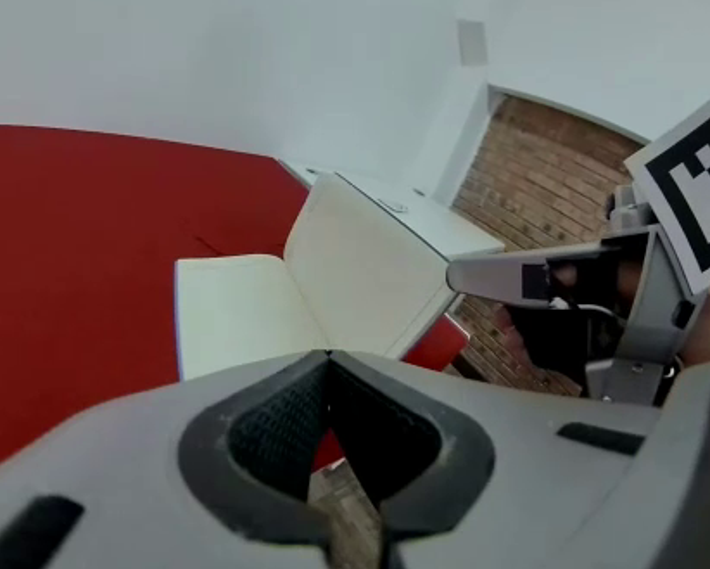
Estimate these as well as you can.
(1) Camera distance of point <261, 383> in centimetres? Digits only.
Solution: 8.4
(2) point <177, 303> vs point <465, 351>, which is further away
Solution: point <465, 351>
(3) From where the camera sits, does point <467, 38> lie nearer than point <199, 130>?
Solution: no
